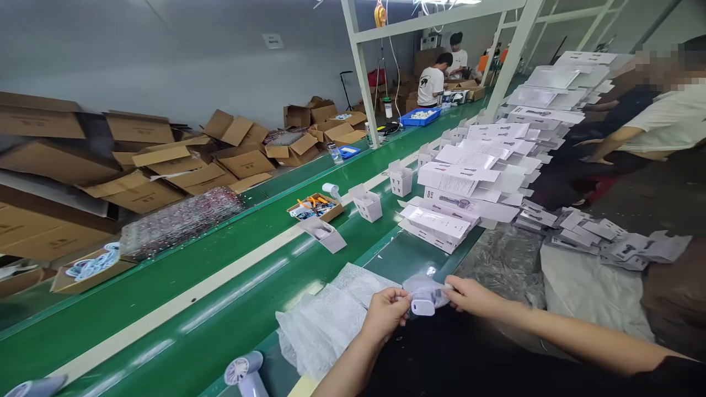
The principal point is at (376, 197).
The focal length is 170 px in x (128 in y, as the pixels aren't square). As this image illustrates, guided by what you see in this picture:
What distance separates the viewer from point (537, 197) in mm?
1820

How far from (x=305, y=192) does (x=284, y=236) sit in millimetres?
513

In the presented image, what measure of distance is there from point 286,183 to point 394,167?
2.525 feet

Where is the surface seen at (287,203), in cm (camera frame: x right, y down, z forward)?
(-59.8, 5.1, 116.3)

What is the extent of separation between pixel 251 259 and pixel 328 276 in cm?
36.5

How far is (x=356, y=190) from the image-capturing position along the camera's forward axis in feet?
2.253

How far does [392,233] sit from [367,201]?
0.219 m

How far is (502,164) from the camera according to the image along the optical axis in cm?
55.2

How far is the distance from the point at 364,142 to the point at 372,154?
0.224 metres

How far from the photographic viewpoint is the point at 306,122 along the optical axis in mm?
3732

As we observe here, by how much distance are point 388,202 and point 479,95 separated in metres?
2.389

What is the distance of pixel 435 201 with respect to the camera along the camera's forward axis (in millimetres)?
579

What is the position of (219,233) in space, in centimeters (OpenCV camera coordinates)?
(-88.6, 26.4, 97.2)

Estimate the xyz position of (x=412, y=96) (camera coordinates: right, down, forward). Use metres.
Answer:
(0.735, -2.745, 3.516)

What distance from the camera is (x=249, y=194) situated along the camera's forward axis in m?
1.077

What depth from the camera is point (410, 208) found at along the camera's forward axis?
578mm

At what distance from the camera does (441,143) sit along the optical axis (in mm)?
1015

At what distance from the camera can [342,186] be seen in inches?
55.79

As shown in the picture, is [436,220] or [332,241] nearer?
[436,220]

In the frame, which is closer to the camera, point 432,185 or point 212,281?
point 432,185
